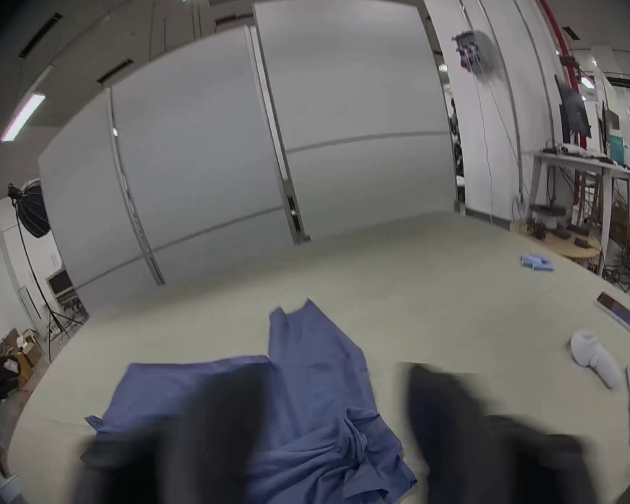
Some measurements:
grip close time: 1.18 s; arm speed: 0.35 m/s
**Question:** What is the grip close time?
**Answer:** The grip close time is 1.18 s.

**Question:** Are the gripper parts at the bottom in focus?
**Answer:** No, the dark shapes at the bottom edge are very blurry.

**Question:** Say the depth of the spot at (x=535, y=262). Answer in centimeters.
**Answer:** 44.5

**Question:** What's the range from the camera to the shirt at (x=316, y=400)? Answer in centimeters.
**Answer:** 29.5

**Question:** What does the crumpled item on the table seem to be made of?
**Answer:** Fabric

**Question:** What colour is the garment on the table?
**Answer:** The garment is blue.

